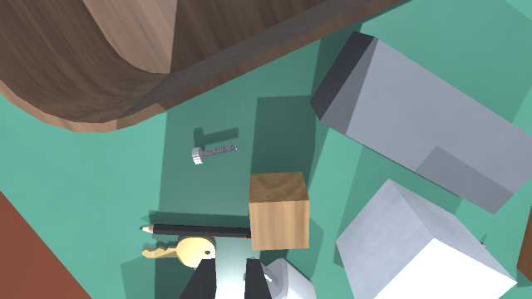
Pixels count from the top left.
**Determine whether the gripper is lined up with the pencil to a tolerance of 3 centimeters.
A. Yes
B. No**
B

**Determine whether the gripper is lined up with the cube at pixel (416, 252) to a tolerance of 4 centimeters.
A. No
B. Yes**
A

**Determine whether the gripper is lined up with the block at pixel (423, 123) to a tolerance of 5 centimeters.
A. No
B. Yes**
A

**Determine whether the gripper is lined up with the block at pixel (278, 211) to a tolerance of 1 centimeter.
A. No
B. Yes**
A

**Determine whether the gripper is lined up with the key to a tolerance of 4 centimeters.
A. No
B. Yes**
A

**Fingertips to the spot at (53, 154): how far?
A. 14 centimeters
B. 9 centimeters**
A

